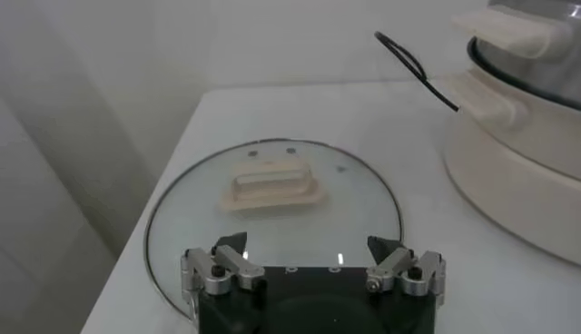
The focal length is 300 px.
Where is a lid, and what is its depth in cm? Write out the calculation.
Pixel: (291, 191)
Opposite edges: (144, 247), (385, 184)
Size in pixels = sqrt((385 - 144)^2 + (247 - 184)^2) = 249 px
Real size ≈ 28.6 cm
Distance from the camera = focal length * real size / size in pixels = 300 * 28.6 / 249 = 34.5 cm
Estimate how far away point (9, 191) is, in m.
0.483
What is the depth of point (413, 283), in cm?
14.7
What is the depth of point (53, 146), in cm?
68.9
